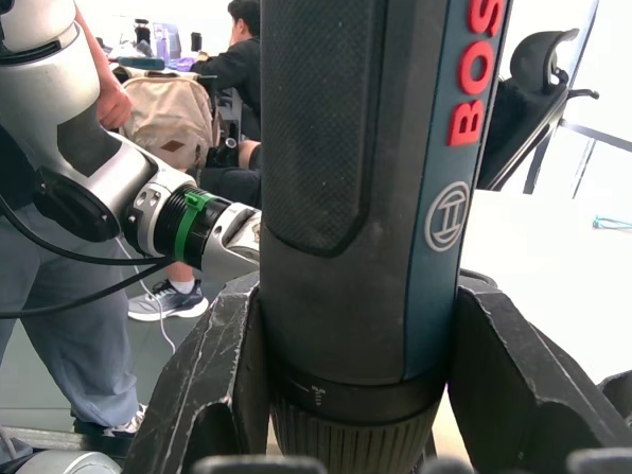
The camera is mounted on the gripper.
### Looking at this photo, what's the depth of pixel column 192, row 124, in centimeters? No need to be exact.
Depth: 126cm.

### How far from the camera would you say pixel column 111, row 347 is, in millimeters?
I'd say 842mm.

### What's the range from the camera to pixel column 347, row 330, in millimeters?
Depth: 68mm.

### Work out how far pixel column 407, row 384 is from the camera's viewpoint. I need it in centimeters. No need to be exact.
Roughly 7cm from the viewpoint.

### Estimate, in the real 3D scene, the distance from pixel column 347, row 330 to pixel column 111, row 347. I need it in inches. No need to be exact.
Estimated: 36in.

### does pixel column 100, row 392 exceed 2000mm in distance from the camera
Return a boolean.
False

